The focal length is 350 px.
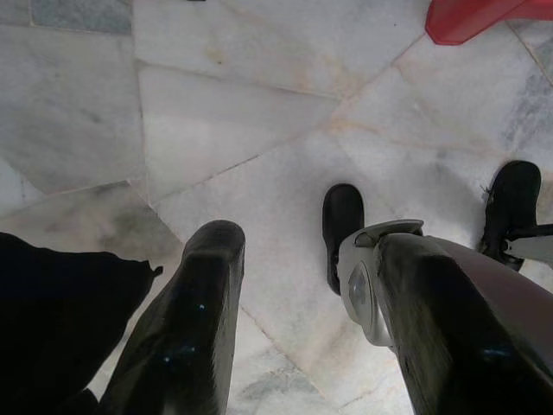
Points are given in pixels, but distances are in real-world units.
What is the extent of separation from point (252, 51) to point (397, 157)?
0.309 metres

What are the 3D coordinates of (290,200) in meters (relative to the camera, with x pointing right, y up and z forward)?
(0.017, 0.015, 0.631)

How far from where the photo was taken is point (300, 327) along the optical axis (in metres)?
0.664

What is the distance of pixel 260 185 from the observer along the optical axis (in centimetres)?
62.9

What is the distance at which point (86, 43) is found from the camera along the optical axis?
0.597 meters

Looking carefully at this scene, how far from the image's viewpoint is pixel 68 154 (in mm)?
631

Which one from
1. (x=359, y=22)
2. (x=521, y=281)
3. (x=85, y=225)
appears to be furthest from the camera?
(x=85, y=225)

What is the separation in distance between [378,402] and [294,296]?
0.274 meters

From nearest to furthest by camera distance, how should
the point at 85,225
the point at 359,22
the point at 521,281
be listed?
1. the point at 521,281
2. the point at 359,22
3. the point at 85,225

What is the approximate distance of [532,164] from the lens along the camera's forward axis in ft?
1.972

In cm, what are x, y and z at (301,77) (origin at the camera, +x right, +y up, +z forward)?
(3.4, 22.3, 59.9)

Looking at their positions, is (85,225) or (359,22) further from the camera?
(85,225)

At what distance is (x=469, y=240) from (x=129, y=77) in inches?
26.30

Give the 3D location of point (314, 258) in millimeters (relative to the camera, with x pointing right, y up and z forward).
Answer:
(60, -91, 645)

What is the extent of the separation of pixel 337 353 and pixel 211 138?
0.462 m

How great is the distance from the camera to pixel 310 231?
2.095ft

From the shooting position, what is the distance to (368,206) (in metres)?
0.632

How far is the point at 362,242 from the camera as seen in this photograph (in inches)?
13.02

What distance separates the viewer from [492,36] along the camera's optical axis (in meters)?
0.581

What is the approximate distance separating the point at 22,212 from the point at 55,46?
0.304m

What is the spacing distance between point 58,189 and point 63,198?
0.018 metres

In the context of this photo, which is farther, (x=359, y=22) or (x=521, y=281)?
(x=359, y=22)
